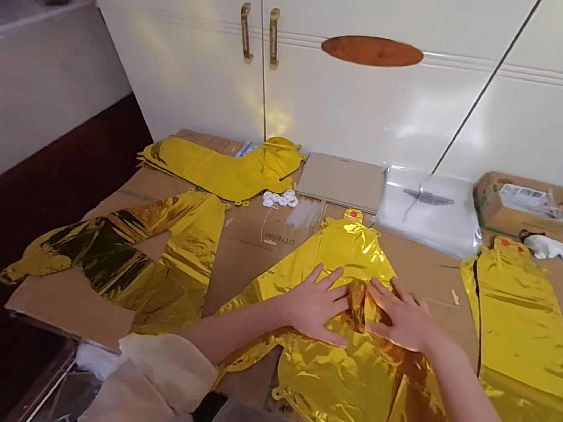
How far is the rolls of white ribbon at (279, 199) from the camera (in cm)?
62.3
